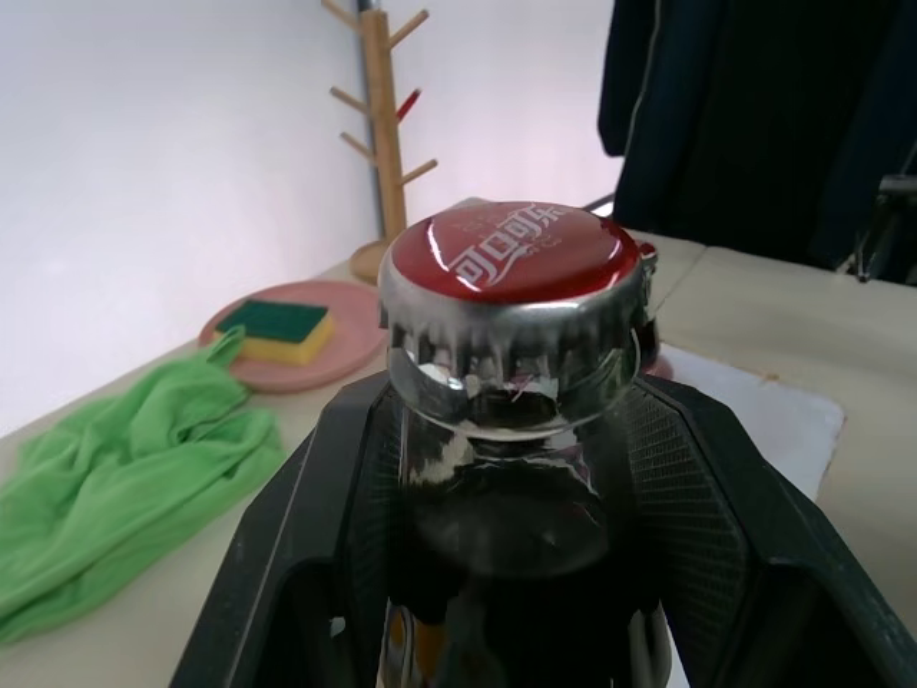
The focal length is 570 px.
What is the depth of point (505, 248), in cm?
7.0
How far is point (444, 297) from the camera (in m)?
0.062
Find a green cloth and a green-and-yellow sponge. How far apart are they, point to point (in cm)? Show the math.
Green cloth: pixel (116, 486), depth ~ 38.9 cm
Green-and-yellow sponge: pixel (284, 333), depth ~ 55.4 cm
Difference in the image plane ~ 12.9 cm
Depth difference = 55.4 - 38.9 = 16.5 cm
Total distance = sqrt(difference in the image plane**2 + depth difference**2) = sqrt(12.9**2 + 16.5**2) = 20.9 cm
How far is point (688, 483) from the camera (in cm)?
6.8
